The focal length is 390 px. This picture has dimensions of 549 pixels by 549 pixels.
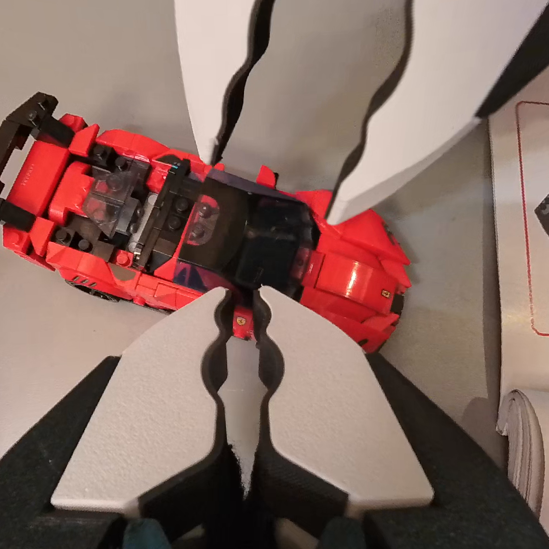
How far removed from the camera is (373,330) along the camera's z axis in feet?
0.514

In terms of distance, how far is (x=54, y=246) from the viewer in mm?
153

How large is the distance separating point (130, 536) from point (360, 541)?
35mm

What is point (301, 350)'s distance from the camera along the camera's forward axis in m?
0.096

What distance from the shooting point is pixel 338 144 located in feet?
0.693

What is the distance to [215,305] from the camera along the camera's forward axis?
113 millimetres

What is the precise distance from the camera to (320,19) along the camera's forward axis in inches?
9.25

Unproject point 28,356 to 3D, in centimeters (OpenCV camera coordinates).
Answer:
(-11.5, 3.9, 16.8)

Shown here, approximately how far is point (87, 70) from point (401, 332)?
0.702 ft

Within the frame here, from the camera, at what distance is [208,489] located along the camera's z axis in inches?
2.62

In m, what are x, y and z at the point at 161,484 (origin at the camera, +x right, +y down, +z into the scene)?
(-0.019, 0.036, 0.061)

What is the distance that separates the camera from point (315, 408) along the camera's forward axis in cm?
7.9

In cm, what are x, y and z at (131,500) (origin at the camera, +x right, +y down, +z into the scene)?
(-2.4, 3.8, 5.9)

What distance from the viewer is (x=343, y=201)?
0.133 meters
